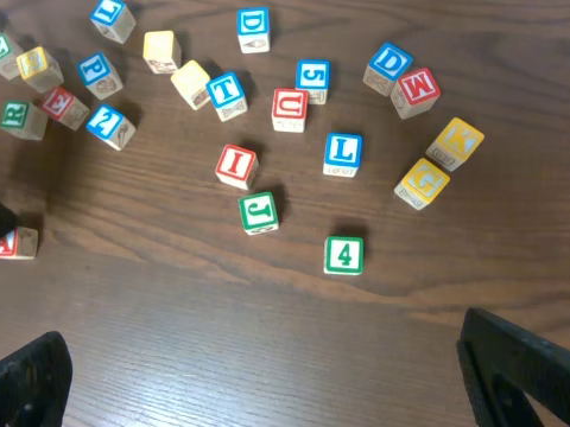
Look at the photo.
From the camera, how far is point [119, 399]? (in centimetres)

The depth is 33.9 centimetres.

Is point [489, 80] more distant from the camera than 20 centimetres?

Yes.

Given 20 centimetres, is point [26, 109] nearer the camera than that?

No.

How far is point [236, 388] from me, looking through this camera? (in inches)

Its depth is about 13.3 inches.

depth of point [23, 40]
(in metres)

I'd say 0.418 metres.

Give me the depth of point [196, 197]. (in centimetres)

Around 37.4 centimetres.

